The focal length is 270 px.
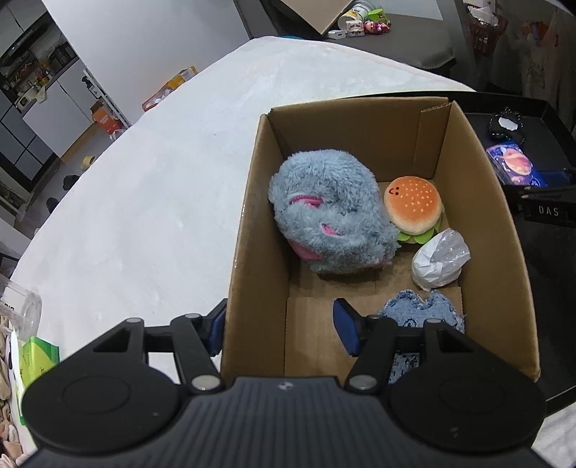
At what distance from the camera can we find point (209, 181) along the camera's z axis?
1.082ft

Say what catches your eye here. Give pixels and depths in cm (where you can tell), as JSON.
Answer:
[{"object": "white table", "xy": [144, 180], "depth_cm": 38.9}, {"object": "cardboard box", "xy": [248, 234], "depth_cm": 15.1}, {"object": "green pack", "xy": [36, 360]}, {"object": "burger plush", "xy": [412, 205], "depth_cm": 18.4}, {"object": "clear jar", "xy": [18, 310]}, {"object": "grey plush", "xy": [331, 216], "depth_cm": 16.8}]

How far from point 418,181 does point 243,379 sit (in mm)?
200

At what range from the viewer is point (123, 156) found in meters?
0.47

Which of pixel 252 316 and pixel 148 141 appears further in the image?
pixel 148 141

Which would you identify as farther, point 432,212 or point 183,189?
point 183,189

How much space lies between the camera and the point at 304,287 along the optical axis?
0.717 feet

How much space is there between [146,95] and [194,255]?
139.6cm

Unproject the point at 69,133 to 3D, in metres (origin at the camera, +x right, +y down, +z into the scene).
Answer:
(-2.058, -1.026, 1.796)

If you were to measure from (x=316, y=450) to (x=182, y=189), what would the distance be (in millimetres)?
352

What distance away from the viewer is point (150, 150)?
434 millimetres

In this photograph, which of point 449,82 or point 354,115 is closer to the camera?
point 354,115

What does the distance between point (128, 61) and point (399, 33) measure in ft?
4.26

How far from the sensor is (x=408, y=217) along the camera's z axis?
0.597ft

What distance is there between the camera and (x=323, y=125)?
19.7 cm

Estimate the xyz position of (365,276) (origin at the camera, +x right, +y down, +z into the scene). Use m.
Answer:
(0.066, 0.030, 0.209)

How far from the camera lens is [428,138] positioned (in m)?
0.19

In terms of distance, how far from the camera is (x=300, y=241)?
0.559 ft
